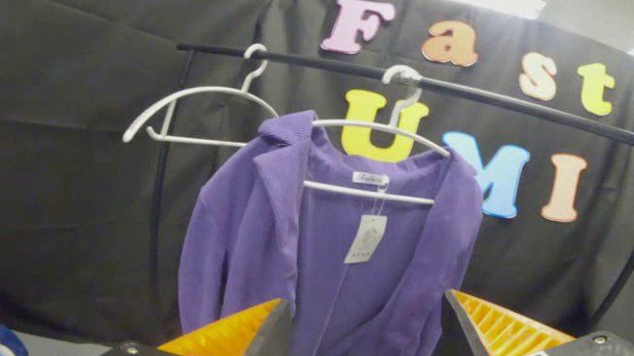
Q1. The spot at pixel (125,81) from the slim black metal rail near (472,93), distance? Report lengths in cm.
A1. 110.3 centimetres.

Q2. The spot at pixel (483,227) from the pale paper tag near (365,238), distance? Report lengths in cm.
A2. 80.8 centimetres.

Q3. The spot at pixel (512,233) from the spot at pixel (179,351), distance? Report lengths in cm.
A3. 122.4 centimetres.

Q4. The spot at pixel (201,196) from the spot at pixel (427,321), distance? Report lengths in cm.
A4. 40.7 centimetres.

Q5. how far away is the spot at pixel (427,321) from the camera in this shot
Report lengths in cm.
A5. 43.4 centimetres.

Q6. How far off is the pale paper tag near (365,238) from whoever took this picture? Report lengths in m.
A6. 0.476 metres.

